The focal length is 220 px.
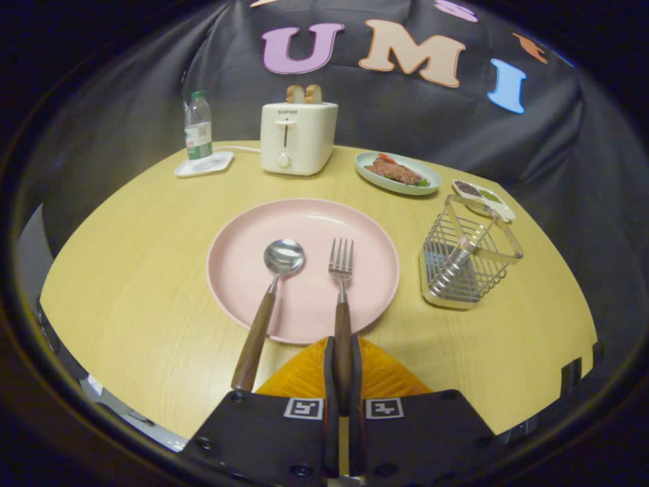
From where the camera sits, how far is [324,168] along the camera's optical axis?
478 mm

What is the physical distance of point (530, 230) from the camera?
0.40m

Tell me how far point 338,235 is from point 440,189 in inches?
14.32

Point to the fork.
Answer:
[341, 297]

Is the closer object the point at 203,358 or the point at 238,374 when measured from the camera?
the point at 238,374

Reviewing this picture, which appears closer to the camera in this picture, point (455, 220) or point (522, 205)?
point (455, 220)

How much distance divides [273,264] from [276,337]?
0.09 meters

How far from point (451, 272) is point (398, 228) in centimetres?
14.9

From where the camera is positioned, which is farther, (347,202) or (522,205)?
(522,205)

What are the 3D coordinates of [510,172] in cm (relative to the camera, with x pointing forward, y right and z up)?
(62.9, 75.7, 35.5)

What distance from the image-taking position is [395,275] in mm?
212

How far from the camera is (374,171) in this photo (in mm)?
427

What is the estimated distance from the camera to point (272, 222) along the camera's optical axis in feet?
0.96

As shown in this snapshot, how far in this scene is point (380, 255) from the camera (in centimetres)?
25.4

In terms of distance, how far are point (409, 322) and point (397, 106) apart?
0.77 metres

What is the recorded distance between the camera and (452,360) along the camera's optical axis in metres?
0.16

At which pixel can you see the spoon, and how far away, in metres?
(268, 305), 0.174 metres

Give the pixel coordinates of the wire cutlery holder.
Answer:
(469, 256)

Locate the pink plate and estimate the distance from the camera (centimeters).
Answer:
[308, 302], 20.9 centimeters

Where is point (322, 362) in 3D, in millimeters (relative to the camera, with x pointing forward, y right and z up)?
(104, -2, -74)

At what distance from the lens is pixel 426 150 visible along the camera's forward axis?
690 millimetres
